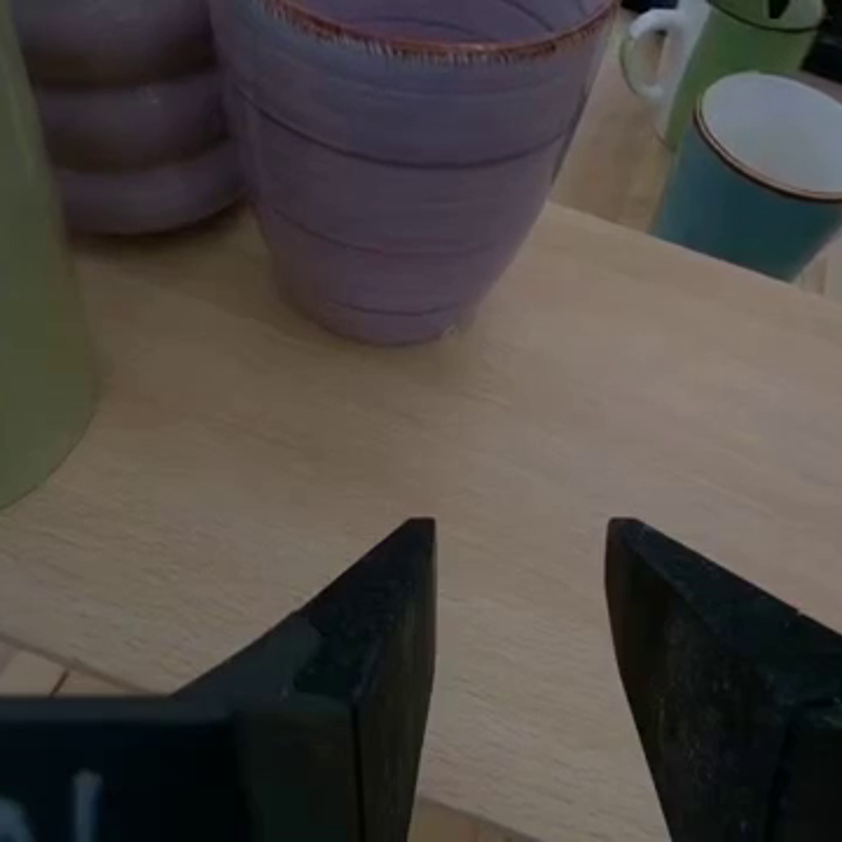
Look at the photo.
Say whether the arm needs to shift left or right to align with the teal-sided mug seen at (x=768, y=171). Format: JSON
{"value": "right"}
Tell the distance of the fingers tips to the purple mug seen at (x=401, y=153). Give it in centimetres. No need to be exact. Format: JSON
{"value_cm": 9}
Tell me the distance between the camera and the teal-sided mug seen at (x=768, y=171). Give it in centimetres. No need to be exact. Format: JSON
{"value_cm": 36}
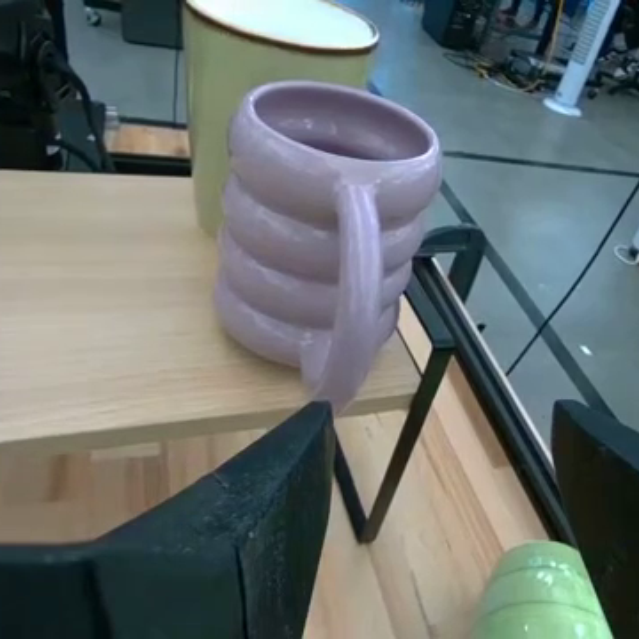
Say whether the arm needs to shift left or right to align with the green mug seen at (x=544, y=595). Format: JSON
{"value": "right"}
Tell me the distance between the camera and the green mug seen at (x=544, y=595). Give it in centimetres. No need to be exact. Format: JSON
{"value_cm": 30}
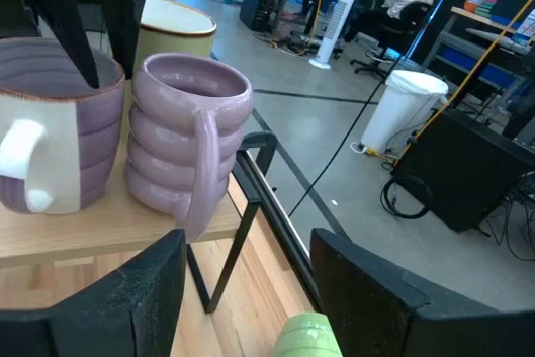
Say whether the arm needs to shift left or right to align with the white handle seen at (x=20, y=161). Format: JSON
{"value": "left"}
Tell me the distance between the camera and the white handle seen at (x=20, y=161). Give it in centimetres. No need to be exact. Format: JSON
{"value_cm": 17}
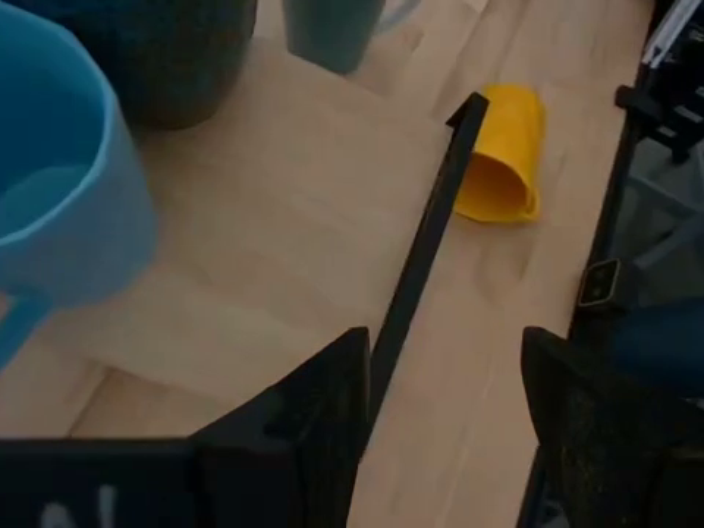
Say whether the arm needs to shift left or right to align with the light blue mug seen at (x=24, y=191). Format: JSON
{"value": "left"}
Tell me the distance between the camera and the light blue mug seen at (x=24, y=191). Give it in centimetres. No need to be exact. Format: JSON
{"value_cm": 21}
